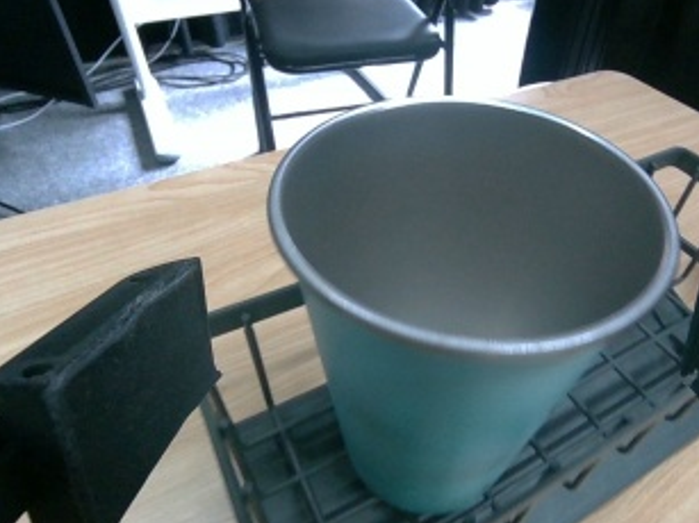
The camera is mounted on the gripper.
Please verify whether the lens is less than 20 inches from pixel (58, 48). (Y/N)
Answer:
N
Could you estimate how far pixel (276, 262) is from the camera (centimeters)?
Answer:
31.6
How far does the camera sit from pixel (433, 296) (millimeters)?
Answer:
175
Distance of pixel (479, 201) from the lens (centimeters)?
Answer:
14.6
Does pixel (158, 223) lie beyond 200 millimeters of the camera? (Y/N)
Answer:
Y
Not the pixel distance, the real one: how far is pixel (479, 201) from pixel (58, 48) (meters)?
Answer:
1.541
